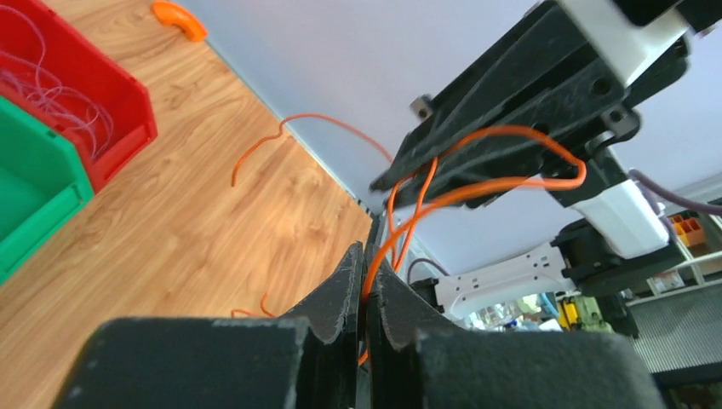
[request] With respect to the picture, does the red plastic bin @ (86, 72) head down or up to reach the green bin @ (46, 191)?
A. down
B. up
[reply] A. down
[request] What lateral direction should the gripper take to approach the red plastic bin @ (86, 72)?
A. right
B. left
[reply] B. left
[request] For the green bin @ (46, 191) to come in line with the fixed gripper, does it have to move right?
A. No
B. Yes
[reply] B. Yes
